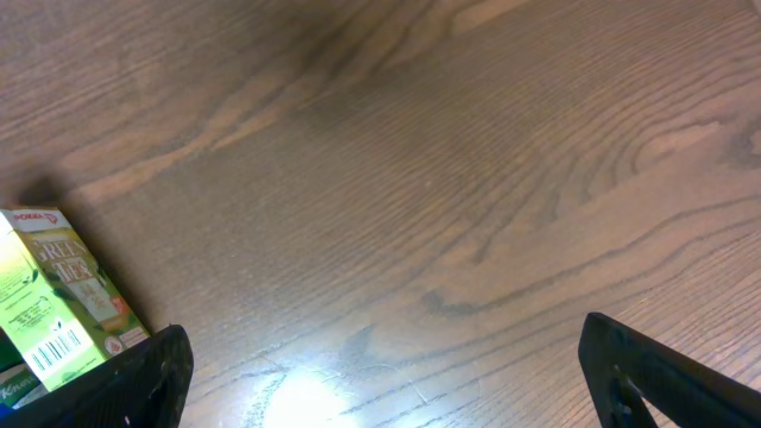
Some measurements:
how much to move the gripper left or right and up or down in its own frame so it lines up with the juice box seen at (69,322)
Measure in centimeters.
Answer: Move 19.0 centimeters to the left and 8.9 centimeters down.
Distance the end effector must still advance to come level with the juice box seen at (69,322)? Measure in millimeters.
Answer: Around 113 millimeters forward.
